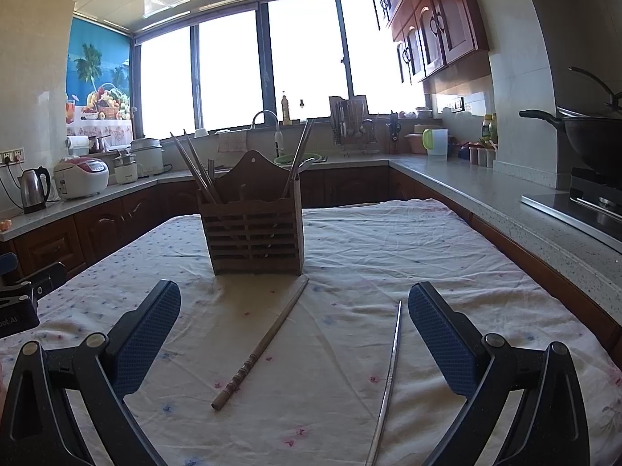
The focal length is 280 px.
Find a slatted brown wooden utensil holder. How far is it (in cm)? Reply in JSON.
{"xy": [250, 234], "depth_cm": 39.4}
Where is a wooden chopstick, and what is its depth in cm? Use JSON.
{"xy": [231, 388], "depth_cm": 18.8}
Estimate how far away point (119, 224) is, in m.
1.269
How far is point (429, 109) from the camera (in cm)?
191.0
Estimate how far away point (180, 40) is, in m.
2.107
